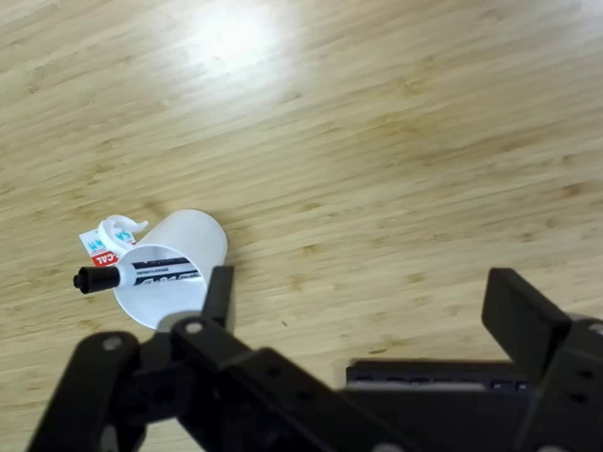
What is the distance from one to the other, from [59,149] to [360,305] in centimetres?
29.7

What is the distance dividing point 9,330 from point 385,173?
41.1 cm

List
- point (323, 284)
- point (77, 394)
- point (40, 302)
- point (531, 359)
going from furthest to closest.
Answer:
1. point (40, 302)
2. point (323, 284)
3. point (531, 359)
4. point (77, 394)

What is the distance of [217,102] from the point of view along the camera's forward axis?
0.36 metres

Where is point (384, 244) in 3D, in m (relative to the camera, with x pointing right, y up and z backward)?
(0.070, -0.016, -0.397)

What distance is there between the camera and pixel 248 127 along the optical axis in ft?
1.20

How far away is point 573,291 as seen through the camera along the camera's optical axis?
1.321 ft

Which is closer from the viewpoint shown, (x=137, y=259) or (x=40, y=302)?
(x=137, y=259)

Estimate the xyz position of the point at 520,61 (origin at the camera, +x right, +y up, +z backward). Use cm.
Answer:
(15.3, 11.6, -33.4)

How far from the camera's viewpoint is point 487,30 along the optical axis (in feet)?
1.07

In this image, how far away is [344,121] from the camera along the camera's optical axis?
0.36m

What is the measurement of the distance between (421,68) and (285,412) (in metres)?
0.31

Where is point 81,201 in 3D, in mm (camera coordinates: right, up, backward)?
(-196, 22, -401)

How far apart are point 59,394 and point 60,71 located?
344 mm

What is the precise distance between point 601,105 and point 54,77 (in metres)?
0.41

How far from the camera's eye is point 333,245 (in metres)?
0.40

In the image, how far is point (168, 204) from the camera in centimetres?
39.7

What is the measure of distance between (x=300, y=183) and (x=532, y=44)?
192mm

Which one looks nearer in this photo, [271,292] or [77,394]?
[77,394]

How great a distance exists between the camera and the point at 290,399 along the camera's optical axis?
3.29 inches

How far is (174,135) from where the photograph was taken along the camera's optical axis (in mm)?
372

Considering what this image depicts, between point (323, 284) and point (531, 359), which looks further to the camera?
point (323, 284)

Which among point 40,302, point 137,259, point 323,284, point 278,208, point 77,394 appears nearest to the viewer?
point 77,394
